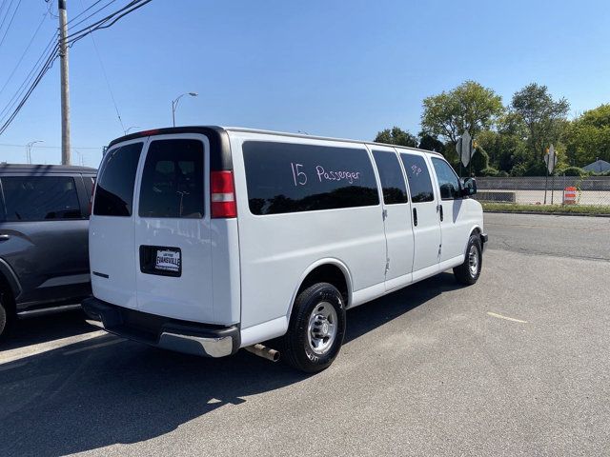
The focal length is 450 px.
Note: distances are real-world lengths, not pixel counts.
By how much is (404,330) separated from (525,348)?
131 cm

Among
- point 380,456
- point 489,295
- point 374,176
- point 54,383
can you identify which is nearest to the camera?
point 380,456

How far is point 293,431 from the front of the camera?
3260 millimetres

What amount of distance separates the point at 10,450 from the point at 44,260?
97.8 inches

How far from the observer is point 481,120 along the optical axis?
3036 inches

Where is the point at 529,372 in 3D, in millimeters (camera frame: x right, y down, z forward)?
(2085, 1341, 4176)

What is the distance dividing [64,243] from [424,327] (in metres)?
4.40

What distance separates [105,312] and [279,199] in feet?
6.31

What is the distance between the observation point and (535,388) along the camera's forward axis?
386 centimetres

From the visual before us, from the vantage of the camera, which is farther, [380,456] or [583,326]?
[583,326]

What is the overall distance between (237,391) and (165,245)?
1435 millimetres

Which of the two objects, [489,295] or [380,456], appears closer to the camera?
[380,456]

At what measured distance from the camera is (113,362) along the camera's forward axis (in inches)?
182

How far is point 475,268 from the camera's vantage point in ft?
25.2

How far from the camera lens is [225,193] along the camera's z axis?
339cm

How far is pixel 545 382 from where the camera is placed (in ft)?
13.1

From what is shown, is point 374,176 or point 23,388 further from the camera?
point 374,176

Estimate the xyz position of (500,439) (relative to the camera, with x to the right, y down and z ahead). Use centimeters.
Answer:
(136, 147, 312)

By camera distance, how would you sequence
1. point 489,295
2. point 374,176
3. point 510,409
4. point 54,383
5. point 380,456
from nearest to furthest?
point 380,456 < point 510,409 < point 54,383 < point 374,176 < point 489,295

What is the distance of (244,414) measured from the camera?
3529mm

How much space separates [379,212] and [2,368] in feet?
13.8

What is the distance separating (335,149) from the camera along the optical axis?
15.2 feet

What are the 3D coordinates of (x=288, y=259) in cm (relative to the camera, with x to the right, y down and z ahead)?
(-14, 27, 386)
